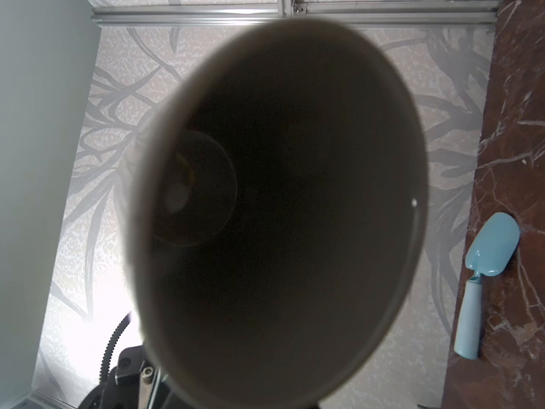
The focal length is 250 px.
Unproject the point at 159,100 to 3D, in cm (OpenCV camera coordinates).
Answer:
(-30.8, -26.4, 63.2)

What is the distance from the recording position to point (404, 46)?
57.9 centimetres

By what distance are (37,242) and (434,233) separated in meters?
0.94

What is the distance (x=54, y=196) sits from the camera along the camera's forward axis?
602 mm

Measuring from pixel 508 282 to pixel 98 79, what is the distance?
971 mm

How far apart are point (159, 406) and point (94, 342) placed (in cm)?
68.7

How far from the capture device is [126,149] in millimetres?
630

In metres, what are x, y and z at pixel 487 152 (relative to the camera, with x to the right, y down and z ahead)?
(0.350, -0.081, 0.465)

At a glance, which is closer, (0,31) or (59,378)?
(0,31)

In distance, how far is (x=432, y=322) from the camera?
1.754 ft

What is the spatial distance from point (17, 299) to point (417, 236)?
2.850ft

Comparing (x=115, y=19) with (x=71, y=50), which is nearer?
(x=71, y=50)

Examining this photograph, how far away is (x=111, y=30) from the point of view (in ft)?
2.18

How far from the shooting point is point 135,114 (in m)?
0.64

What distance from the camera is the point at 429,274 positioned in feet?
1.78

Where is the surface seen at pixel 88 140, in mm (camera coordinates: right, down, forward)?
(-530, -172, 645)

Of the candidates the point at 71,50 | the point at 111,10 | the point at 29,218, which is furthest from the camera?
the point at 111,10

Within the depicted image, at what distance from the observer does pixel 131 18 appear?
64.5 cm

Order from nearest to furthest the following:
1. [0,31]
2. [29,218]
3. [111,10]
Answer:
[0,31] < [29,218] < [111,10]

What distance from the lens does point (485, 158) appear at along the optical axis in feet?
1.53

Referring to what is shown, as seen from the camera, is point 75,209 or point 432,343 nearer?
point 432,343

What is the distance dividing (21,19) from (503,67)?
958 millimetres

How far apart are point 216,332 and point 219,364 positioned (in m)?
0.01
